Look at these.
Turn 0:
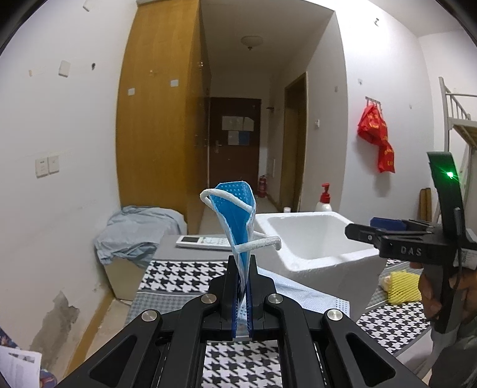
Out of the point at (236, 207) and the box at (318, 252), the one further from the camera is the box at (318, 252).
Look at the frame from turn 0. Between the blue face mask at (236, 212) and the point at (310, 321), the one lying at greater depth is the blue face mask at (236, 212).
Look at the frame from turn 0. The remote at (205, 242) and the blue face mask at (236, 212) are 475 millimeters apart.
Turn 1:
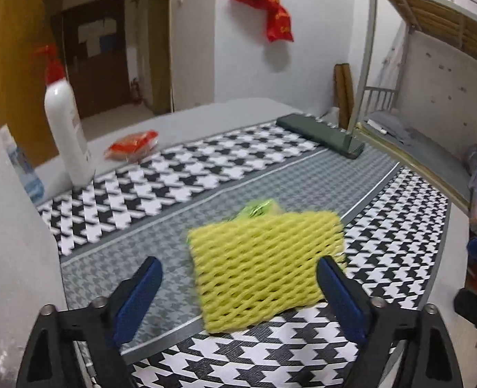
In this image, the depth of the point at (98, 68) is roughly 2397 millimeters.
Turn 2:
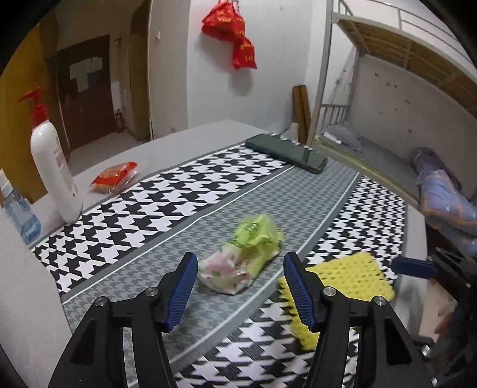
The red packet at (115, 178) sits 227 millimeters from the camera.
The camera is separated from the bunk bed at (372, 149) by 1303 millimeters.
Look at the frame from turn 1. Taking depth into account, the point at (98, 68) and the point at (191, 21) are 2450 millimeters apart.
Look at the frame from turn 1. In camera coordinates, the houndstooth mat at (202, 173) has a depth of 260 millimeters.
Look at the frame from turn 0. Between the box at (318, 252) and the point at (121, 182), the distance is 1532 millimeters.
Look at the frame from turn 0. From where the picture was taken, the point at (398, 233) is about 134 millimeters away.
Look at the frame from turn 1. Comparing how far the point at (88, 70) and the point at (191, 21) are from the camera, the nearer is the point at (191, 21).
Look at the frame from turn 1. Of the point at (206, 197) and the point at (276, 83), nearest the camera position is the point at (206, 197).
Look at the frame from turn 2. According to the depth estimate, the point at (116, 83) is 2197 millimeters from the camera.
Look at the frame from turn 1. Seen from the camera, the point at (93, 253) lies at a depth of 162 millimeters.
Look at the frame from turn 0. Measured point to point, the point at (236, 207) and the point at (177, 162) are 1398 millimeters apart.
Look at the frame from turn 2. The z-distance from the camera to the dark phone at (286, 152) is 332 millimeters.
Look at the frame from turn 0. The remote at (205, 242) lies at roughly 534 millimeters from the camera.
